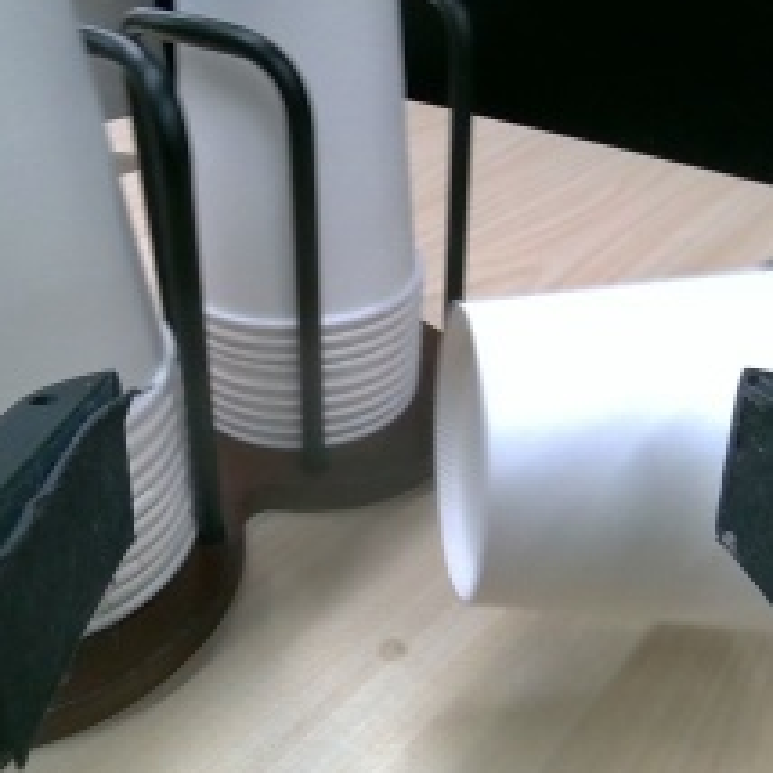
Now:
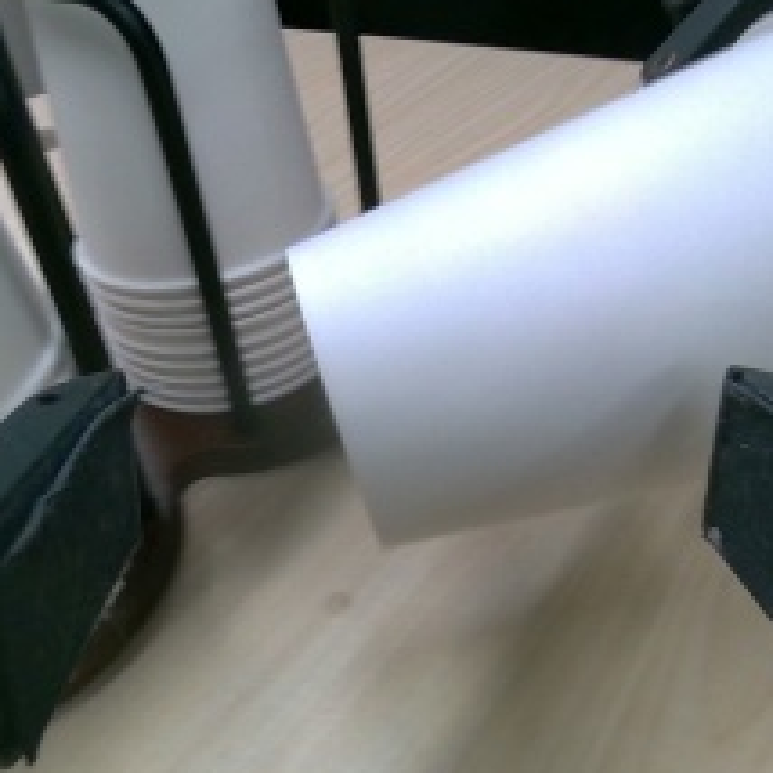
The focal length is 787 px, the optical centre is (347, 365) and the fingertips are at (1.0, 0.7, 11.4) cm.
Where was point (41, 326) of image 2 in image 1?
[157, 346]
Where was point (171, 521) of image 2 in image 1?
[235, 549]
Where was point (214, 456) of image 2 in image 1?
[281, 491]
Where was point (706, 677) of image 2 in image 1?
[751, 769]
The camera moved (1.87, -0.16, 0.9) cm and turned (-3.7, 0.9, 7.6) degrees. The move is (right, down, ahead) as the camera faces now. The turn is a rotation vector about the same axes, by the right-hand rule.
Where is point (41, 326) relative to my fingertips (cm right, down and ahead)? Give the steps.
Same point in image 1: (157, 346)
Lens distortion: small
With the camera's turn undone = (157, 346) rotated by (3.7, -0.9, -7.6) degrees = (139, 321)
Parallax in x = 139 - 41 = 98 px
Pixels from centre = 139 - 347 = -208 px
Depth = (focal length × move right - pixels from centre × move ahead) / parallax = (787 × 1.87 - (-208) × 0.9) / 98 = (1471.69 - (-187.2)) / 98 = 1658.89 / 98 = 16.9 cm
Right of the camera = (x - centre x) × depth / focal length = (41 - 347) × 16.9 / 787 = -6.6 cm
Down from the camera = (y - centre y) × depth / focal length = (326 - 365) × 16.9 / 787 = -0.8 cm
From the fingertips = (right, down, depth) - fingertips = (-6.6, -0.8, 16.9) - (1.0, 0.7, 11.4) = (-7.6, -1.5, 5.5) cm
Between the fingers? no
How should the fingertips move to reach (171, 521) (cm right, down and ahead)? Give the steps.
Same point in image 1: (235, 549)
Lens distortion: small
With the camera's turn undone = (235, 549) rotated by (3.7, -0.9, -7.6) degrees = (246, 510)
Parallax in x = 246 - 171 = 75 px
Pixels from centre = 246 - 347 = -101 px
Depth = (focal length × move right - pixels from centre × move ahead) / parallax = (787 × 1.87 - (-101) × 0.9) / 75 = (1471.69 - (-90.9)) / 75 = 1562.59 / 75 = 20.8 cm
Right of the camera = (x - centre x) × depth / focal length = (171 - 347) × 20.8 / 787 = -4.7 cm
Down from the camera = (y - centre y) × depth / focal length = (521 - 365) × 20.8 / 787 = 4.1 cm
From the fingertips = (right, down, depth) - fingertips = (-4.7, 4.1, 20.8) - (1.0, 0.7, 11.4) = (-5.7, 3.4, 9.4) cm
Between the fingers? no
